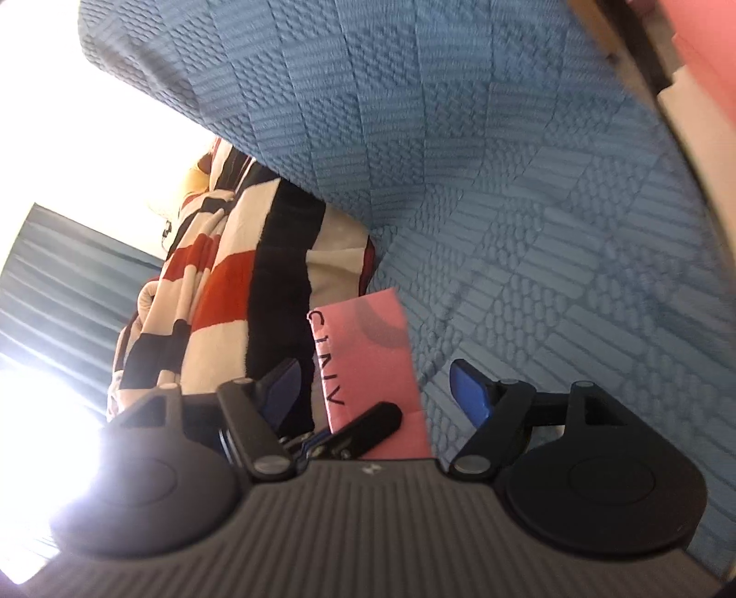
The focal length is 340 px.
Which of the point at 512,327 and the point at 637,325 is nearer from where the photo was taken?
the point at 637,325

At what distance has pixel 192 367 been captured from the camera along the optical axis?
1.146ft

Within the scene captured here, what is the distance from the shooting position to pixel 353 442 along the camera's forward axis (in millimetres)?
139

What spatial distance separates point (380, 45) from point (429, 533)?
1.003ft

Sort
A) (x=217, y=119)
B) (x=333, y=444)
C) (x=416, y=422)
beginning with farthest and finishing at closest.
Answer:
(x=217, y=119)
(x=416, y=422)
(x=333, y=444)

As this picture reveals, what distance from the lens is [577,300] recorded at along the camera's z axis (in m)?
0.189

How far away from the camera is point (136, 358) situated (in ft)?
1.334

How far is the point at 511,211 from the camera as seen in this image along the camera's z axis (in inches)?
10.14

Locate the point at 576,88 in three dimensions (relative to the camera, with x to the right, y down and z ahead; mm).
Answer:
(157, -158, 198)

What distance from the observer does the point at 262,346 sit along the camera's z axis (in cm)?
34.5

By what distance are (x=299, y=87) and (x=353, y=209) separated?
0.164 meters

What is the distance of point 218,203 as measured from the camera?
0.645 metres

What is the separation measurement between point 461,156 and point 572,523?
32.1 cm

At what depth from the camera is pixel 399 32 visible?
21.7cm

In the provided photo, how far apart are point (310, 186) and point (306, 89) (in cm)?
12.6

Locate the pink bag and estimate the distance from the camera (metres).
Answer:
[368, 350], 0.165 metres

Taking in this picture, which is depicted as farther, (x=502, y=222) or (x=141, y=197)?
(x=141, y=197)

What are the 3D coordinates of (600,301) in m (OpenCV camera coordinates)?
(0.137, 0.006, 0.175)
